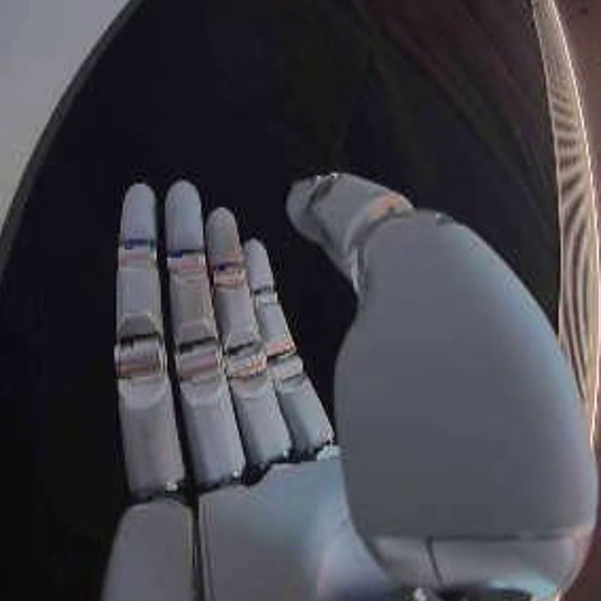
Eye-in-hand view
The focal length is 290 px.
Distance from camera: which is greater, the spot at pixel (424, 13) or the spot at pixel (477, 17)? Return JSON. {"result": "spot at pixel (477, 17)"}
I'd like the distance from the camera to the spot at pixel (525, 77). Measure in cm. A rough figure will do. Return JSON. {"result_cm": 108}
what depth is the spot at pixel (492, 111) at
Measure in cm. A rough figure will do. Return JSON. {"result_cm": 89}
